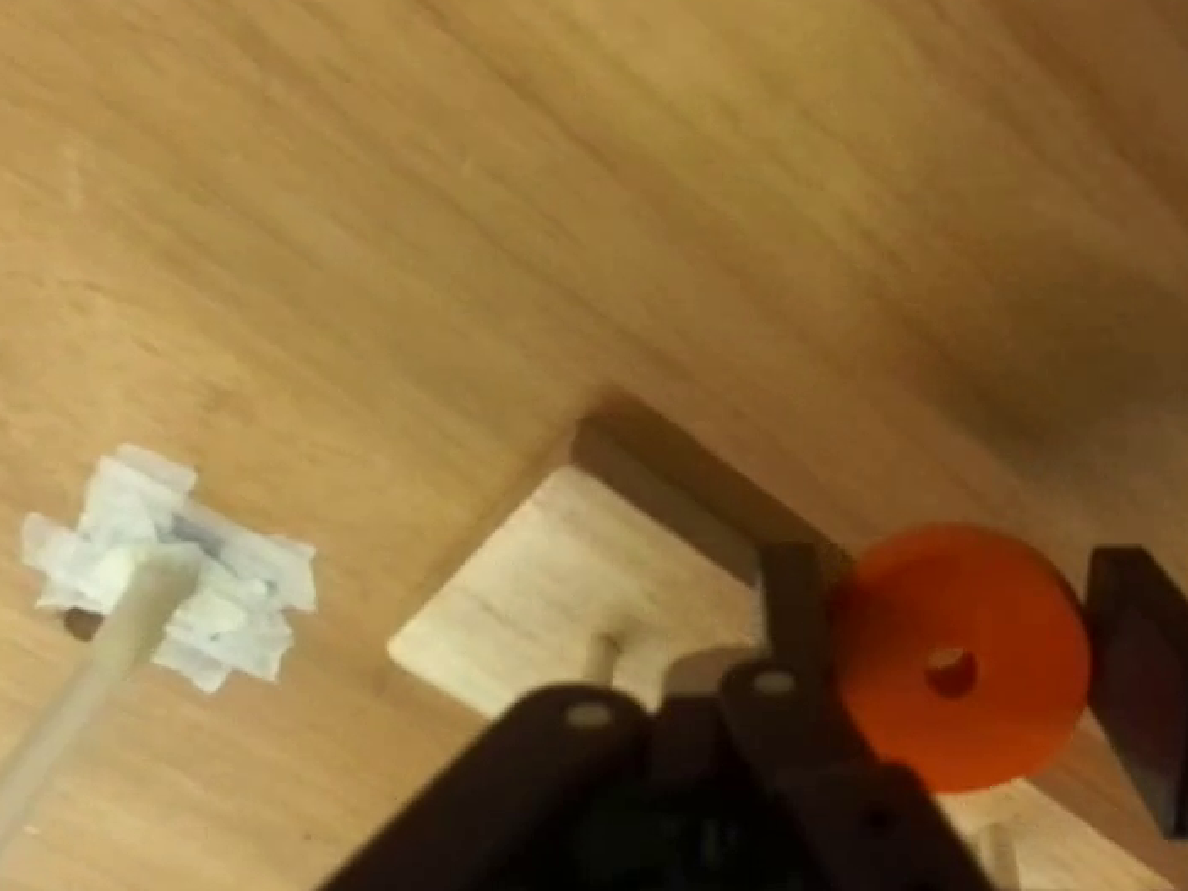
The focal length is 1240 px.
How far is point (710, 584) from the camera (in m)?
0.194
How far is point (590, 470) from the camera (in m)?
0.185
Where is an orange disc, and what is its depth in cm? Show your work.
Position in the image: (950, 607)
Edge pixels: (928, 528), (992, 786)
Apparent size = √((992 - 928)² + (786 - 528)²) = 266 px
True size ≈ 3.5 cm
Distance = focal length × true size / apparent size = 1240 × 3.5 / 266 = 16.3 cm
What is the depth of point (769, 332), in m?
0.181
